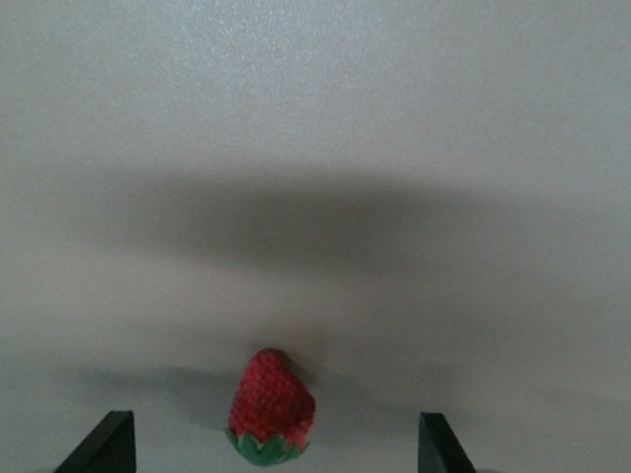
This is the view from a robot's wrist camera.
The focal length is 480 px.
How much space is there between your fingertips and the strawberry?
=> 0.5 cm
